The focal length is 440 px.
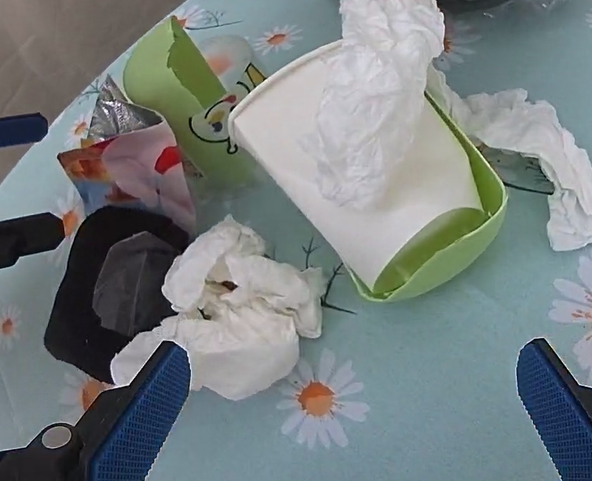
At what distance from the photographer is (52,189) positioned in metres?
0.317

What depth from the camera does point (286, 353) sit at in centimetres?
16.6

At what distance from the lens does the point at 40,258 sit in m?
0.285

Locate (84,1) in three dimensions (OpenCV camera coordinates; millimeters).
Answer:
(-299, -318, 488)

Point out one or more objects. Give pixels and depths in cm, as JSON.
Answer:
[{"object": "white paper cup", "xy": [429, 186], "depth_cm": 14.1}]

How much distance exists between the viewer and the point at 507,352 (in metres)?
0.157

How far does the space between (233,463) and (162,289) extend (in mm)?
82

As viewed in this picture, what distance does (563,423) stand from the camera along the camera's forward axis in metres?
0.077

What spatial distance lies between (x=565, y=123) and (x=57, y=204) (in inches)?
13.62

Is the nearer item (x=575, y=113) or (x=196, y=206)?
(x=575, y=113)

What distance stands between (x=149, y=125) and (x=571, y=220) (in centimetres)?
18.5

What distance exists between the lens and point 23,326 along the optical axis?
0.261 metres

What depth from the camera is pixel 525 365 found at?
0.328 ft

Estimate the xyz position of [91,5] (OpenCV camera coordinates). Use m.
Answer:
(-0.291, -0.316, 0.497)

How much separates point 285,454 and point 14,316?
226mm

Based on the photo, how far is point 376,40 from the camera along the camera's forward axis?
0.475ft

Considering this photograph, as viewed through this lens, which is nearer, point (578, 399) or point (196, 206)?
point (578, 399)

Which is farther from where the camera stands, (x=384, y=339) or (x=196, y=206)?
(x=196, y=206)
